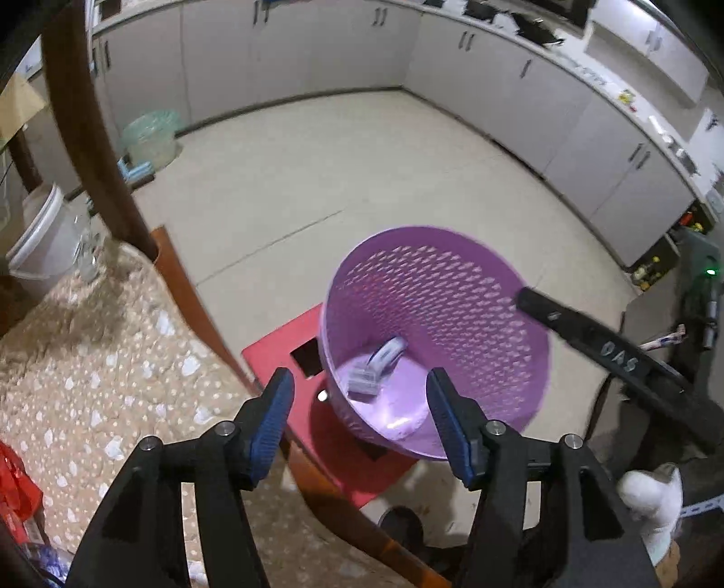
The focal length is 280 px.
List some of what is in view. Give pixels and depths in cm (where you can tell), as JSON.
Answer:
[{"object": "tissue pack", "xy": [378, 369], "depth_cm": 36.1}, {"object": "purple basket", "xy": [453, 289], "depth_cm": 28.9}, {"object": "chair", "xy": [86, 135]}, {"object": "stool", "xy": [281, 348], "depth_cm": 40.9}]

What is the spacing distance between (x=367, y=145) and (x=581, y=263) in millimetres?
1153

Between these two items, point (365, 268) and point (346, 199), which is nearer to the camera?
point (365, 268)

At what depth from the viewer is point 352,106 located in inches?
52.55

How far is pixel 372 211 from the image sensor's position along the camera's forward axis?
882 millimetres

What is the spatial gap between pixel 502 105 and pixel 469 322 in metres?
1.680

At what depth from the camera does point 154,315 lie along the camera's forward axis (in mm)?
154

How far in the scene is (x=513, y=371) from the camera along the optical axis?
0.771ft

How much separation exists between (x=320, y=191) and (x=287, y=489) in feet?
2.983

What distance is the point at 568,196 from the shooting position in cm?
122.7

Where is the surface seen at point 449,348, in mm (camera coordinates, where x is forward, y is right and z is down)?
(332, 110, 59)

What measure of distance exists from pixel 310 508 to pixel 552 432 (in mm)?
786

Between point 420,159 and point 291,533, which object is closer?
point 291,533

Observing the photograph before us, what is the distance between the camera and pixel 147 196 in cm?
77.3

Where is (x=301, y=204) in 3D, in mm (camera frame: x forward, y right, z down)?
(846, -192, -311)

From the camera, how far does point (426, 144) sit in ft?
4.001

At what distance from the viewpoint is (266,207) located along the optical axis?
81.7 centimetres

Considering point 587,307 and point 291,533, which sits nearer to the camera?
point 291,533
